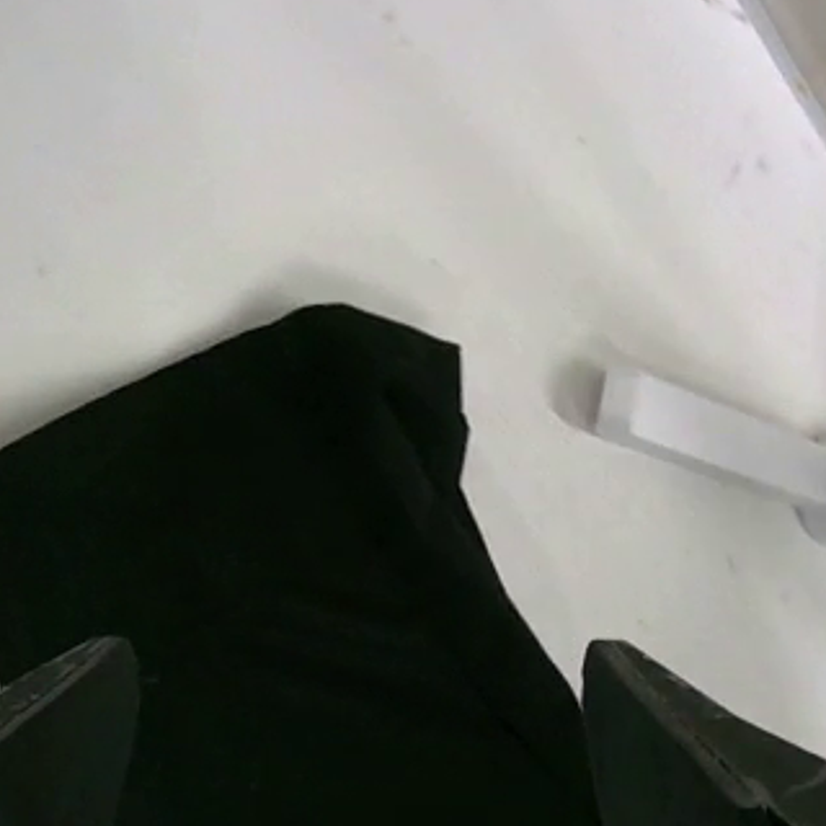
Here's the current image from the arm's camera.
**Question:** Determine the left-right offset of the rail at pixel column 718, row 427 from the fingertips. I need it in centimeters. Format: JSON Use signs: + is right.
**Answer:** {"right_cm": 15.0}

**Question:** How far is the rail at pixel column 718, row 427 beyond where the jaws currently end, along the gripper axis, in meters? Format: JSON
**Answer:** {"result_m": 0.260}

